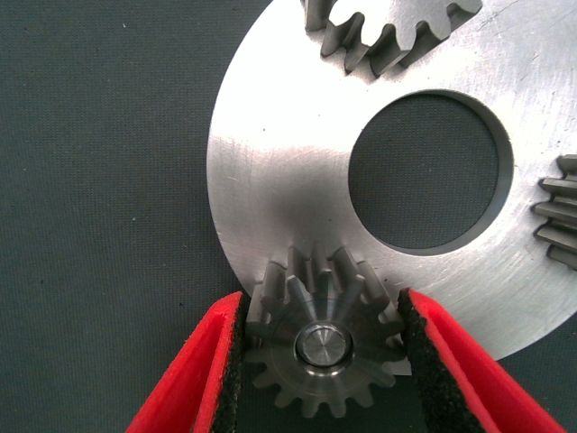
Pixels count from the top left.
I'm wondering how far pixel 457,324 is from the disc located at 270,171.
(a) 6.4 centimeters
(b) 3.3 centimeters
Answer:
(a)
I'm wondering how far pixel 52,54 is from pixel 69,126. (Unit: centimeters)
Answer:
2.1 centimeters
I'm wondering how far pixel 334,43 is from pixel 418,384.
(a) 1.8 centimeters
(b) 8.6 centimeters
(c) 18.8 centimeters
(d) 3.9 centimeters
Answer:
(b)
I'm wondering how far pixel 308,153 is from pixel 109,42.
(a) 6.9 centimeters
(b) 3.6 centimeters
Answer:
(a)
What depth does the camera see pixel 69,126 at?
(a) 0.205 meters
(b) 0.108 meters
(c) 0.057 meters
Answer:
(b)
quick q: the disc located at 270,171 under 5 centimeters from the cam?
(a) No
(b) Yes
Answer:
(a)
